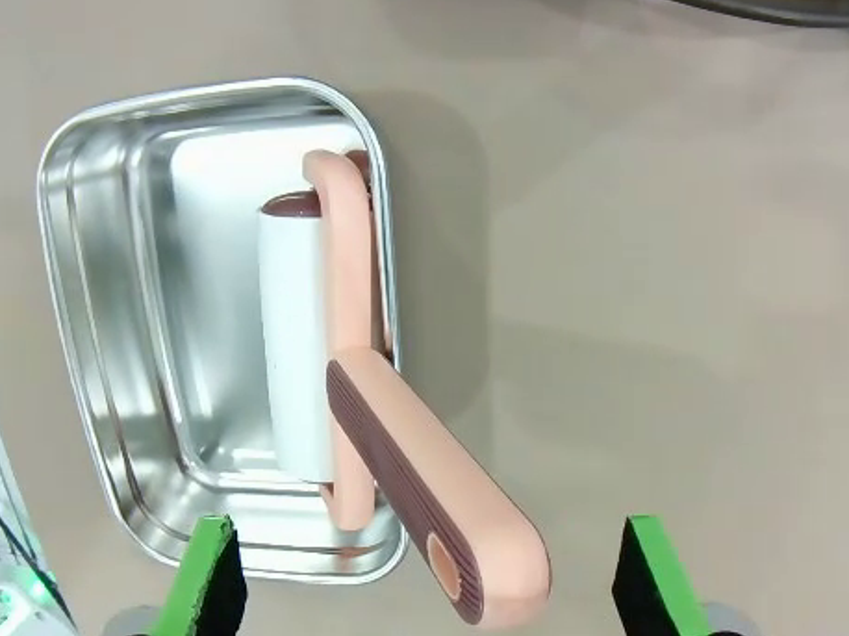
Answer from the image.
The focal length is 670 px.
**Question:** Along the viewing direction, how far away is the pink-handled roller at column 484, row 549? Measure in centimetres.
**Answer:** 12 cm

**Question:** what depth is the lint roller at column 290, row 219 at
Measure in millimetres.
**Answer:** 208 mm

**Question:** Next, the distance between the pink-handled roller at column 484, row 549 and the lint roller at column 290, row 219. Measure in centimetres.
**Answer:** 13 cm

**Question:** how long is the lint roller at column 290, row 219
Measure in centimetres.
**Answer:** 10 cm

